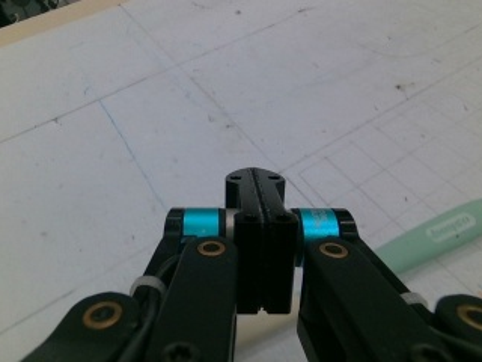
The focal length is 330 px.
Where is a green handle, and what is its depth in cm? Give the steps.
Position in the image: (464, 222)
Edge pixels: (437, 218), (452, 249)
Span in pixels = √((452 - 437)² + (249 - 218)²) = 34 px
Physical span ≈ 1.5 cm
Depth = focal length · physical span / span in pixels = 330 · 1.5 / 34 = 14.6 cm
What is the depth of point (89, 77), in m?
0.25
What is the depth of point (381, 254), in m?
0.15
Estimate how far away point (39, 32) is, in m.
0.32
